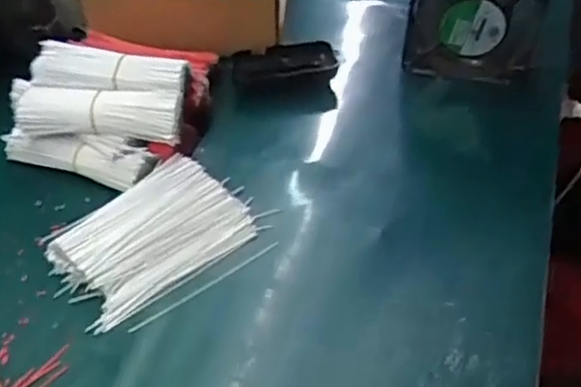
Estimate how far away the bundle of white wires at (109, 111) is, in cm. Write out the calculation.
Edges: (15, 106), (183, 119)
Actual span ~ 15.4 cm
Apparent span = sqrt((183 - 15)**2 + (119 - 106)**2) = 169 px
Focal length ~ 660 px
Depth = focal length * actual span / apparent span = 660 * 15.4 / 169 = 60.1 cm
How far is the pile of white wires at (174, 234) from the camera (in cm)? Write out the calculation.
Edges: (88, 331), (274, 213)
Actual span ~ 18.0 cm
Apparent span = sqrt((274 - 88)**2 + (331 - 213)**2) = 220 px
Depth = focal length * actual span / apparent span = 660 * 18.0 / 220 = 54.0 cm
